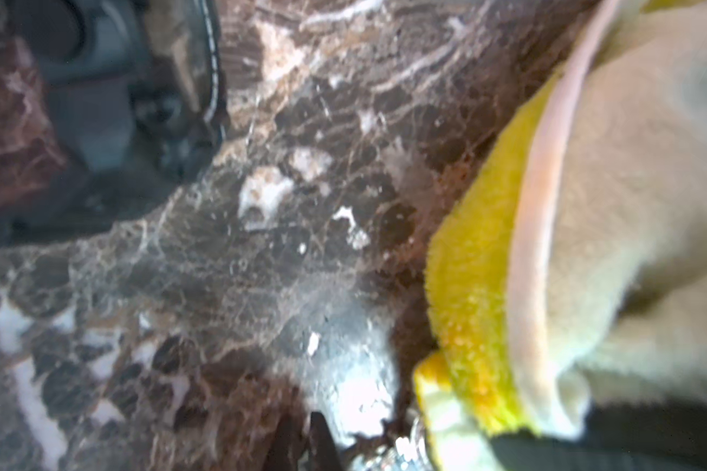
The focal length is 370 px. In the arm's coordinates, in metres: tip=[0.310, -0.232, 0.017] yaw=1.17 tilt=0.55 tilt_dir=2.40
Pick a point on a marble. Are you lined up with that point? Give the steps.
Marble: at (101, 367)
Where the gripper would land: (298, 424)
Error right in the image ~ -0.050 m
Error up in the image ~ 0.017 m
Image right, in the arm's axes = (cos(yaw), sin(yaw)) = (cos(1.17), sin(1.17)) = (0.390, 0.921)
Image up, in the arm's axes = (-sin(yaw), cos(yaw)) = (-0.921, 0.390)
Move = error right * image right + error up * image up = -0.050 * (0.390, 0.921) + 0.017 * (-0.921, 0.390) = (-0.035, -0.039) m
Target = tip + move = (0.310, -0.232) + (-0.035, -0.039) = (0.275, -0.271) m
Distance to move = sqrt((-0.035)**2 + (-0.039)**2) = 0.052 m
Lined up (within 0.02 m)? 0.052 >= 0.02, so no
